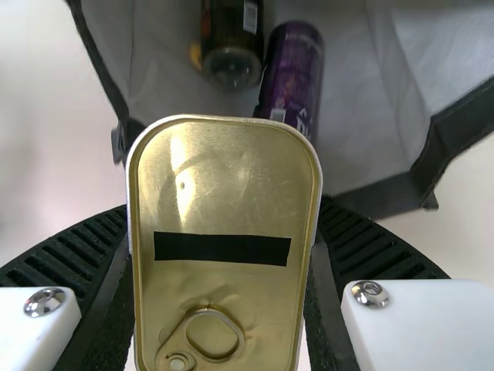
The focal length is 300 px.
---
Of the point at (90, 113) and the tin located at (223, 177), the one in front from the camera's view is the tin located at (223, 177).
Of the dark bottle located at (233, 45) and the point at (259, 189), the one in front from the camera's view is the point at (259, 189).
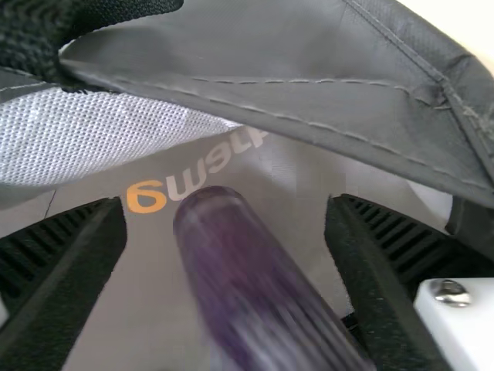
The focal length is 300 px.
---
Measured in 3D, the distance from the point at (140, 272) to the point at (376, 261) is 0.197 m.
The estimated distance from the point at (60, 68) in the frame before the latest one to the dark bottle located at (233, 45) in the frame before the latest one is 0.200 m.
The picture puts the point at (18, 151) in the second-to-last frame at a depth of 0.298 m.
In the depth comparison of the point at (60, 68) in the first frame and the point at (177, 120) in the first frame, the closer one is the point at (177, 120) in the first frame.
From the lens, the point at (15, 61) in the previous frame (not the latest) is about 0.331 m away.
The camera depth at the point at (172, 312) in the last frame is 0.218 m.
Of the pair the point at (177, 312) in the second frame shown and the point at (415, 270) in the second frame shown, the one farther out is the point at (177, 312) in the second frame shown.
